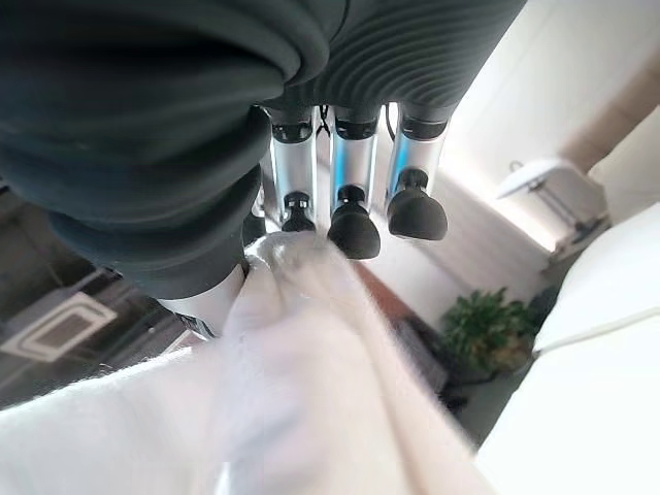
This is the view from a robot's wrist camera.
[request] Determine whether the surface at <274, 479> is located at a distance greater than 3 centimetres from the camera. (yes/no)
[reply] yes
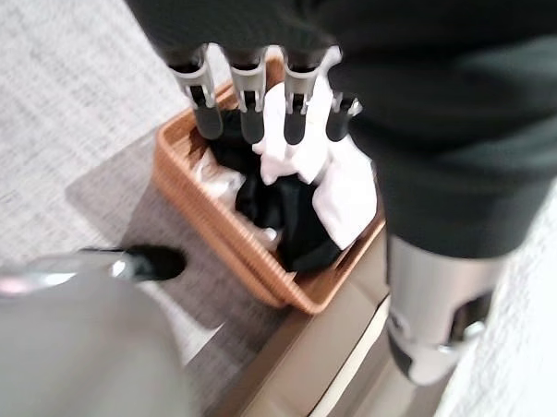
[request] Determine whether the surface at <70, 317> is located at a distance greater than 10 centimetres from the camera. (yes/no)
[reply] yes
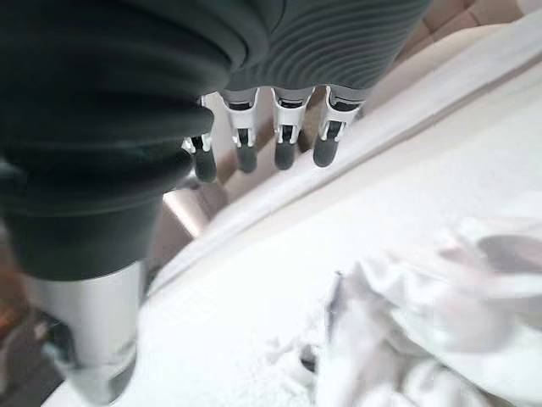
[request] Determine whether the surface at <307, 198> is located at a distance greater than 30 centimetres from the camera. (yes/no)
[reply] yes
